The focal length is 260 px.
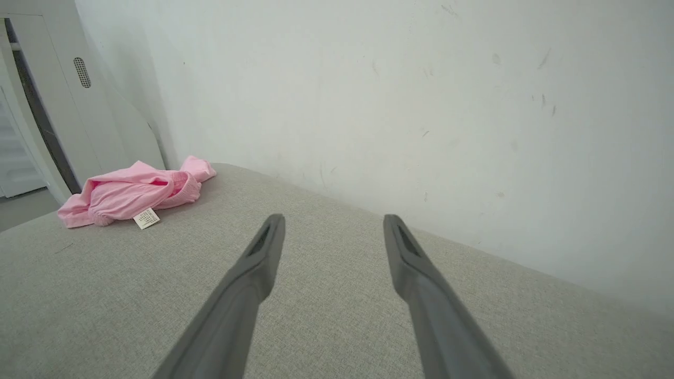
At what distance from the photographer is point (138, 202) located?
1.207 feet

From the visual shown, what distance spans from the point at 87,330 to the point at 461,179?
55.1 centimetres

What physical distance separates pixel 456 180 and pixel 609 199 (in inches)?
8.59

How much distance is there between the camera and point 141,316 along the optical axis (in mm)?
242

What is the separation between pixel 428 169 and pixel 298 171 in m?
0.352

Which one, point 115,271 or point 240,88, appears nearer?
point 115,271

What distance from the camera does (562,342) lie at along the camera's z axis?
0.751 feet

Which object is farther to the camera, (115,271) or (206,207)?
(206,207)

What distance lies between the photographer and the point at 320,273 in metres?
0.294

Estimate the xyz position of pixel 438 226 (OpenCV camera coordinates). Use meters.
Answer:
(0.211, 0.037, 0.540)

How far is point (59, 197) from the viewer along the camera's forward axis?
87.3 cm

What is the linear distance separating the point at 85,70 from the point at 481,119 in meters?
1.096

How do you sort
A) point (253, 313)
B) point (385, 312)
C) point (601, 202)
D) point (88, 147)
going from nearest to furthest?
1. point (253, 313)
2. point (385, 312)
3. point (601, 202)
4. point (88, 147)

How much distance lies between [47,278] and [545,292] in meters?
0.578

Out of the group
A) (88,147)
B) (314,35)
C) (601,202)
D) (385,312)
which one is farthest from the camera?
(88,147)

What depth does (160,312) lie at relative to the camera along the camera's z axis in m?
0.246

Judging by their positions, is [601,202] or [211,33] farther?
[211,33]

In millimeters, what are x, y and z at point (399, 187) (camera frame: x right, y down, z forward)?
(133, -46, 555)

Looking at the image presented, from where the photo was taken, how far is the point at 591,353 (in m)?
0.219

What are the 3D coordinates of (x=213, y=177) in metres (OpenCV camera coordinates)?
(-0.262, -0.065, 0.545)

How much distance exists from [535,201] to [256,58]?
0.676 m

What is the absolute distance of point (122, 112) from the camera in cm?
90.2

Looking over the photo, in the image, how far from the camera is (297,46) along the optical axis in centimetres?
56.0
